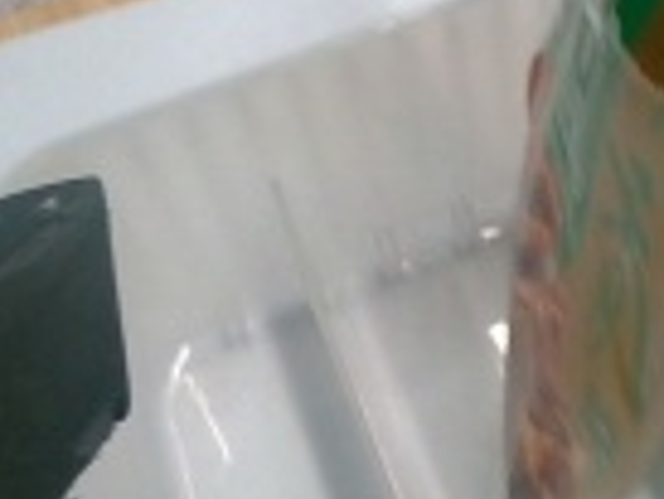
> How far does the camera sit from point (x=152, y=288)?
I'd estimate 31.2 cm.
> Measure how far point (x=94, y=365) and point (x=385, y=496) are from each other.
It comes to 22.2 cm.
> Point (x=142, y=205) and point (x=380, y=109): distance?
I get 6.7 cm.
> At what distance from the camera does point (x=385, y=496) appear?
Close to 29.9 cm.
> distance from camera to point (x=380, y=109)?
29.1 cm, roughly.
